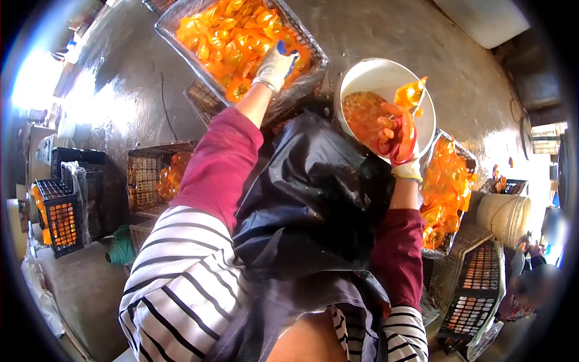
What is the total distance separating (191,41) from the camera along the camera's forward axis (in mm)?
364

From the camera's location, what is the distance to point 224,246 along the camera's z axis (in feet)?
0.59

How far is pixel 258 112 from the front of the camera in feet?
1.05

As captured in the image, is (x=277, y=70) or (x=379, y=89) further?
(x=379, y=89)

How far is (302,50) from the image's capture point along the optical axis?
0.47m

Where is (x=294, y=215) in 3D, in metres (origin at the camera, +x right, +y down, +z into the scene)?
(0.007, 0.078, 0.367)

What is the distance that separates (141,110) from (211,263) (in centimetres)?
122.2

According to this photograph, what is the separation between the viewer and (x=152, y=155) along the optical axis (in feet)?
2.60

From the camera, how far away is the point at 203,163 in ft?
0.74

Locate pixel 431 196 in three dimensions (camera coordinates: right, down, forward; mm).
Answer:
(500, 72, 520)

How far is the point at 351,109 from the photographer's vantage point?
62.2 cm

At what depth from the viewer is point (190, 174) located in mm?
210

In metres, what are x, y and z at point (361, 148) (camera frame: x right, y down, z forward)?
(0.158, -0.062, 0.393)

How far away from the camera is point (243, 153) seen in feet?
0.93

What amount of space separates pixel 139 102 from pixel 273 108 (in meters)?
1.05

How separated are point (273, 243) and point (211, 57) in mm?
518

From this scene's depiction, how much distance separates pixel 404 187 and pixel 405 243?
10.8 cm

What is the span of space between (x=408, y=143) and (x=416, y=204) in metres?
0.12

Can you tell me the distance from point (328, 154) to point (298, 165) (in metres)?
0.06
